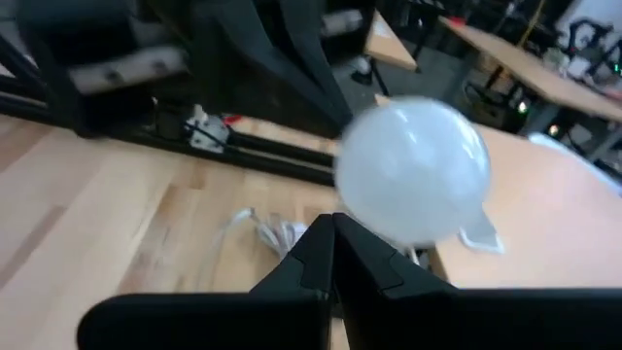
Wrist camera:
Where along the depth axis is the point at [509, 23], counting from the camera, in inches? 134.2
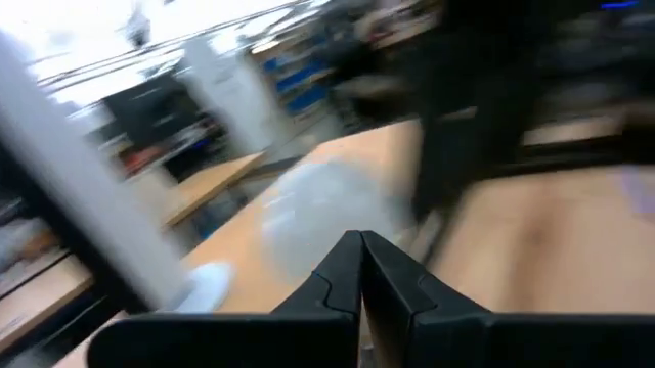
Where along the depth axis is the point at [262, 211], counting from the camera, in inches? 41.0
